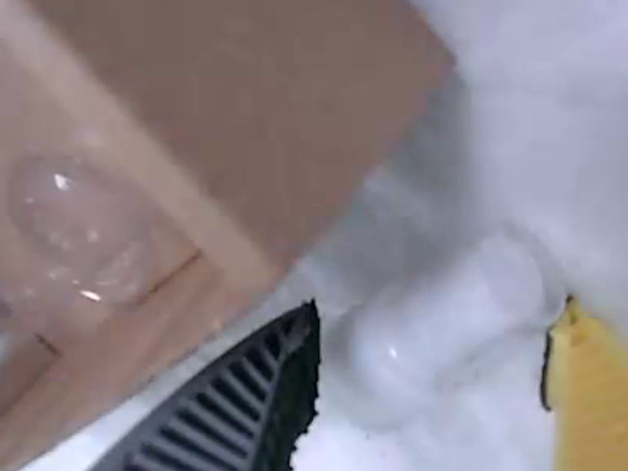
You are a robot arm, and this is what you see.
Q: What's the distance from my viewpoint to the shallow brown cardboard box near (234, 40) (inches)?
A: 3.0 in
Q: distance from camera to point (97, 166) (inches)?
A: 6.1 in
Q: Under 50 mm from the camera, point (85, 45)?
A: No
